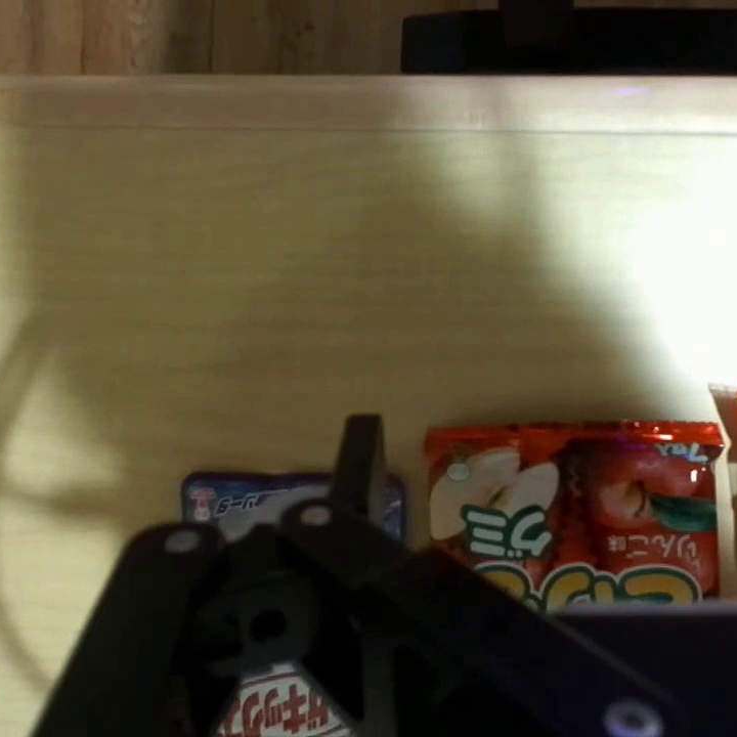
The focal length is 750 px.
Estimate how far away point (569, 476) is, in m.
0.251
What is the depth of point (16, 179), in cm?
28.9
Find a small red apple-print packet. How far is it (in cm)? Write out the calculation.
Pixel: (572, 505)
Endpoints: (430, 521), (716, 512)
Apparent size = sqrt((716 - 430)^2 + (521 - 512)^2) = 286 px
Actual size ≈ 9.4 cm
Depth = focal length * actual size / apparent size = 750 * 9.4 / 286 = 24.7 cm
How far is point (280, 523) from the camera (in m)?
0.115
